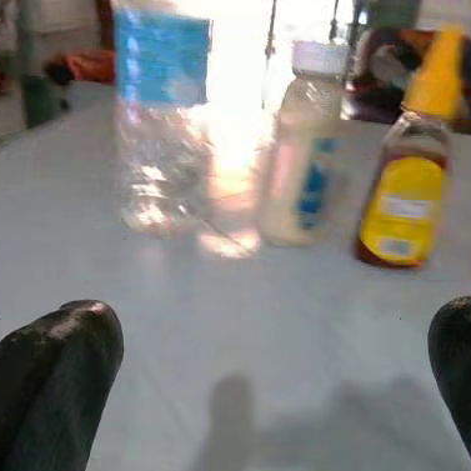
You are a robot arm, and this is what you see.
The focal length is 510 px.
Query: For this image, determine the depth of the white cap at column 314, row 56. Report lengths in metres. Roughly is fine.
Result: 0.30 m
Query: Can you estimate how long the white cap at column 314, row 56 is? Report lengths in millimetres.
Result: 33 mm
